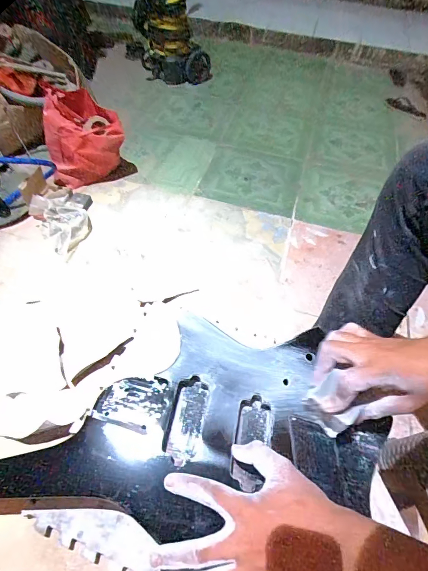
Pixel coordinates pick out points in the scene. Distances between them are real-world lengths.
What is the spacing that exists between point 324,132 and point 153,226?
1004mm

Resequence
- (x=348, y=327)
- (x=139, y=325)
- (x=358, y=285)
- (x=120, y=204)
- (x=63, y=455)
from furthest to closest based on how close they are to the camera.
(x=120, y=204) → (x=358, y=285) → (x=139, y=325) → (x=348, y=327) → (x=63, y=455)

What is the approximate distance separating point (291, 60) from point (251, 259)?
1413mm

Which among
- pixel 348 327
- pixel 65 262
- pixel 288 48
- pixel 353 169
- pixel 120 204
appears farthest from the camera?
pixel 288 48

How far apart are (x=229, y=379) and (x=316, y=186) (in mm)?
1146

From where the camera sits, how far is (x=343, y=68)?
1.912 metres

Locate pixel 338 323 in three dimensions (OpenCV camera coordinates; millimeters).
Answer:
(218, 67, 585)

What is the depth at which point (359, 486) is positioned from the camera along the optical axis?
357 millimetres

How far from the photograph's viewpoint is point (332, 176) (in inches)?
54.73

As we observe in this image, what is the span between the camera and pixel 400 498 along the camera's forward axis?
757 mm

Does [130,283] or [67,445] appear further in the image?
[130,283]

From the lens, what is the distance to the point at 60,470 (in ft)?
1.129

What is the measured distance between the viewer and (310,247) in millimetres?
1165

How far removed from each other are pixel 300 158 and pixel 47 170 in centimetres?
101.6

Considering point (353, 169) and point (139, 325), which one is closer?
point (139, 325)

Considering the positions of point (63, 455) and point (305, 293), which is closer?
point (63, 455)

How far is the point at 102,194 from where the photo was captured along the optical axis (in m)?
1.242

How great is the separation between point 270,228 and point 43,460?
99.8cm

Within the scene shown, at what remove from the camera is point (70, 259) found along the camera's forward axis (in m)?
1.049

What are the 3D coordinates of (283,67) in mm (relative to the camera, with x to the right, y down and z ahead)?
(372, -1158, 1781)

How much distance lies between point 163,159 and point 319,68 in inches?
44.11

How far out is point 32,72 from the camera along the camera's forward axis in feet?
4.228

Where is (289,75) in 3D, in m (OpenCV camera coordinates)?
(0.395, -1.099, 1.752)
